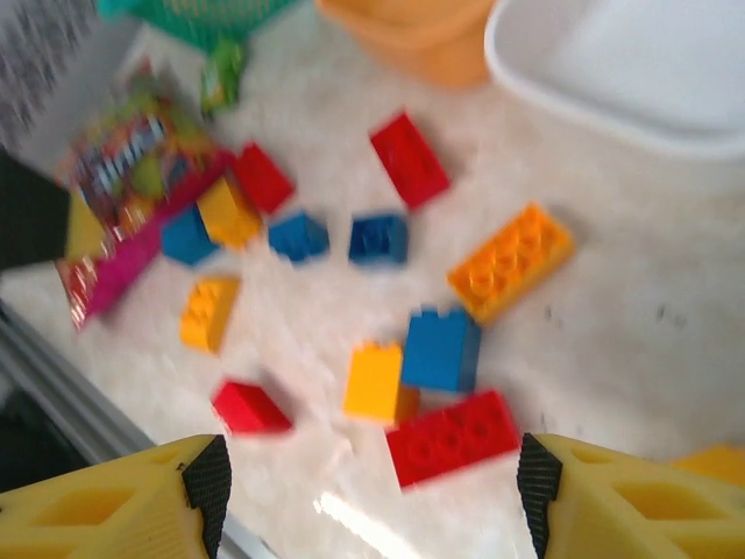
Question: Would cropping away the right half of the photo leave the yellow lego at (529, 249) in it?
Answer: No

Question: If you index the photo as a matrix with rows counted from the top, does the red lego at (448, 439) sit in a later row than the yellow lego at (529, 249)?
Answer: Yes

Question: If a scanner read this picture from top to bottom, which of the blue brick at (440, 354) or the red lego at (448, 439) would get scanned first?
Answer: The blue brick

